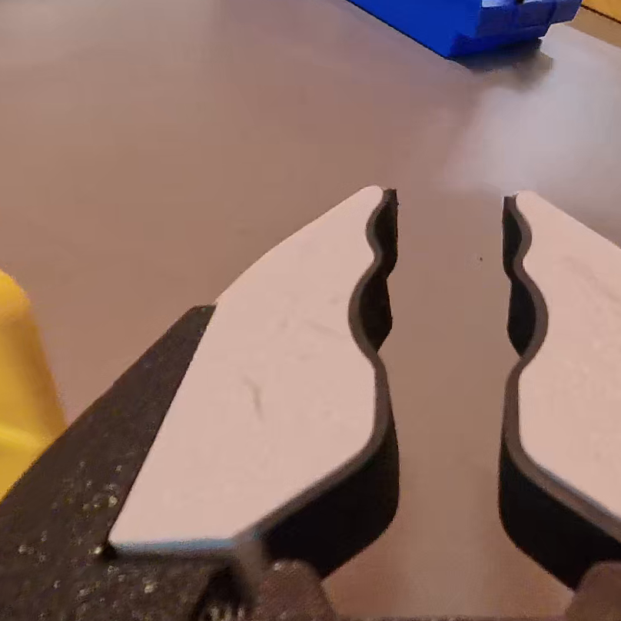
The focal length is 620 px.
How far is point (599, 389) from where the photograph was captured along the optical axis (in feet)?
0.24

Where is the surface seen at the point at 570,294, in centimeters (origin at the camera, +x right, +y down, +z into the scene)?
(4.0, -0.3, 8.9)

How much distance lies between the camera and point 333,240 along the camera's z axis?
10.9 cm

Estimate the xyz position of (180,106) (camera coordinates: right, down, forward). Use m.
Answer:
(-0.062, -0.108, 0.333)

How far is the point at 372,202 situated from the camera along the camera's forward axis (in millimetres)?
117

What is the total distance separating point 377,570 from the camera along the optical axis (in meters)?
0.18

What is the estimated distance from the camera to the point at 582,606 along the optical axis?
55mm

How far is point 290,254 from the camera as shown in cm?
10.7

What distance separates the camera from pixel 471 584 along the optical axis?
17.9 centimetres

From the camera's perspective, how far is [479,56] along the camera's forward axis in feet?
1.62

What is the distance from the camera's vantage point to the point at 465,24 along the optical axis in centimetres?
45.1
